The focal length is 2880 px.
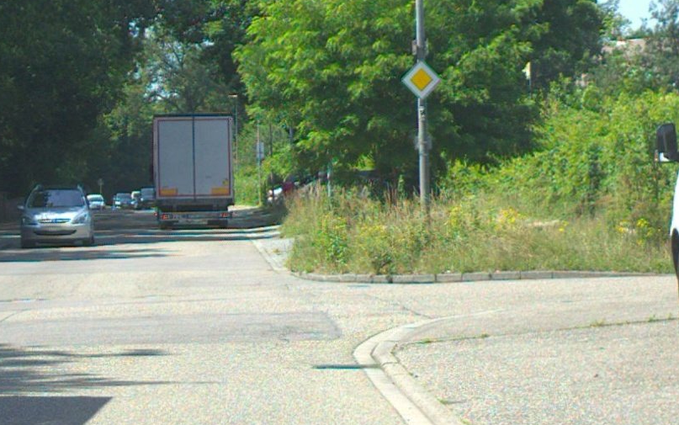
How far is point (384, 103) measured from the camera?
5936cm

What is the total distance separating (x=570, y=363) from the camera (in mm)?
20842

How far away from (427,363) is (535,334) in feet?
6.88

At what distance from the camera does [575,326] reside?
24.5m

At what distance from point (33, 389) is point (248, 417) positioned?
266cm

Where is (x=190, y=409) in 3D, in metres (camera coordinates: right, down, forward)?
(-0.93, 1.22, 17.98)

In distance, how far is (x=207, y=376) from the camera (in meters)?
20.9

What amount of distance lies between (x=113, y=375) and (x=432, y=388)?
8.78 ft

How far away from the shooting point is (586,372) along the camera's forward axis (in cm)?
1983

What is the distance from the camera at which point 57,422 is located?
17.2m

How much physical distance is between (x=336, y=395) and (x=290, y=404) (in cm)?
75

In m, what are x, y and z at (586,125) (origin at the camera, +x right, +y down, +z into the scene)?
(6.19, -2.17, 72.64)

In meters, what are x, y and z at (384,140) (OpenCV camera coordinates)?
(0.94, -1.48, 59.92)

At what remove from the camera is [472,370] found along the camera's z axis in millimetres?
21067

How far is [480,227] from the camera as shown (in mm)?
40285

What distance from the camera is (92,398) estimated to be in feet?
61.5

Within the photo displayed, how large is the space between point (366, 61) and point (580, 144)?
11331 millimetres
